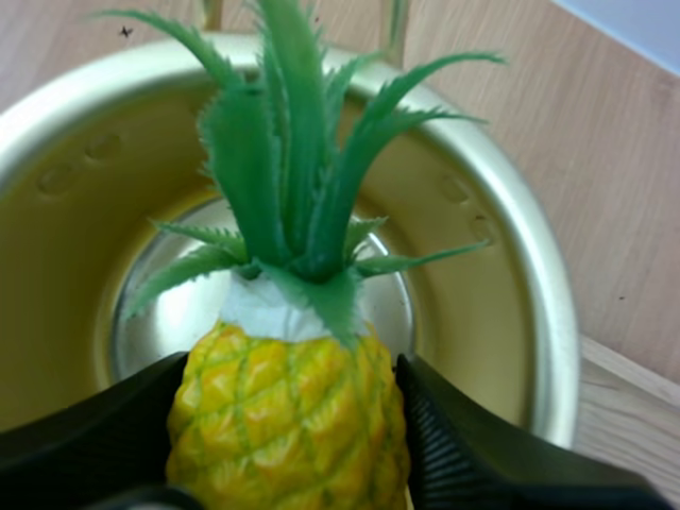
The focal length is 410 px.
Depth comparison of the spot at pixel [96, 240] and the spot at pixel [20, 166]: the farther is the spot at pixel [96, 240].
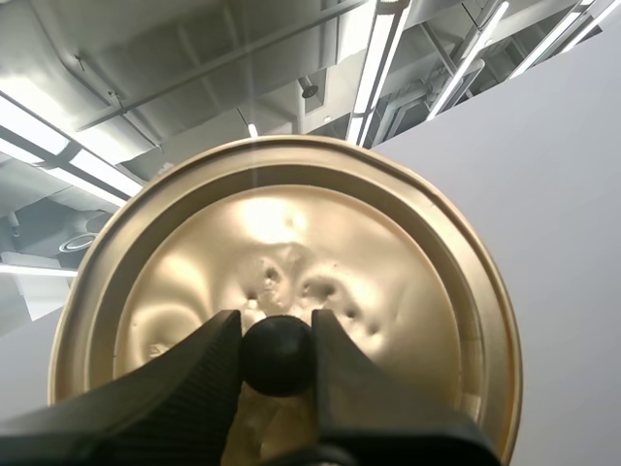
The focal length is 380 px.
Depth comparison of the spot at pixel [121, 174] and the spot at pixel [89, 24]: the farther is the spot at pixel [121, 174].
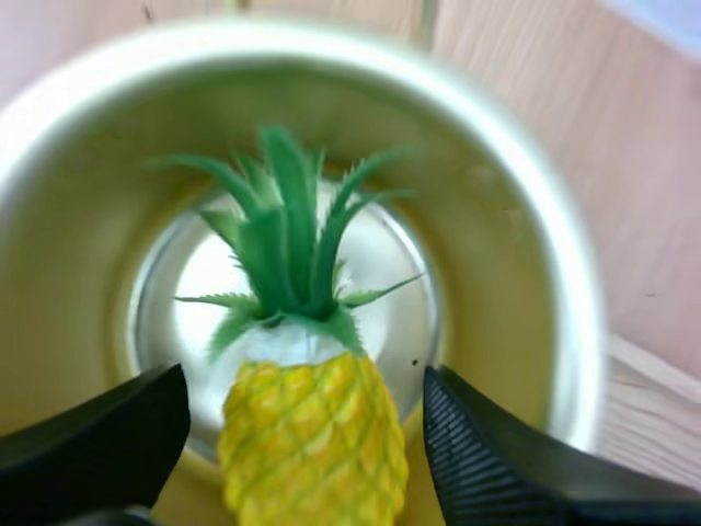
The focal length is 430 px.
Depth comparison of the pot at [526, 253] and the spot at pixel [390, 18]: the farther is the spot at pixel [390, 18].
